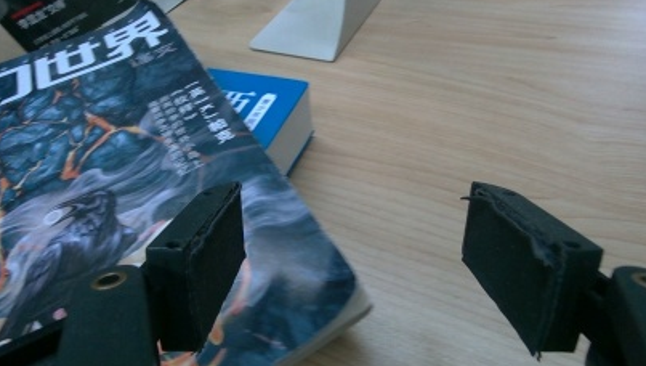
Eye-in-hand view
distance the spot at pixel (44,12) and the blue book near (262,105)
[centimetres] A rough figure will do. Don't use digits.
Thirty centimetres.
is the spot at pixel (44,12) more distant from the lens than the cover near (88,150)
Yep.
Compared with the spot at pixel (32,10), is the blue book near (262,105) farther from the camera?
Nope.
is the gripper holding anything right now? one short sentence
No, the jaws are open with nothing gripped between them.
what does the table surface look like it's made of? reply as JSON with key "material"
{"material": "light wood or wood-effect laminate"}
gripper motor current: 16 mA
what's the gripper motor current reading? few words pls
16 mA
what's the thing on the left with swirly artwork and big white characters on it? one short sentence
It's a magazine or softcover book with an illustrated cover.
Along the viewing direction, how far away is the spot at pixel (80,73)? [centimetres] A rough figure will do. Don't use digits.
Twenty-one centimetres.
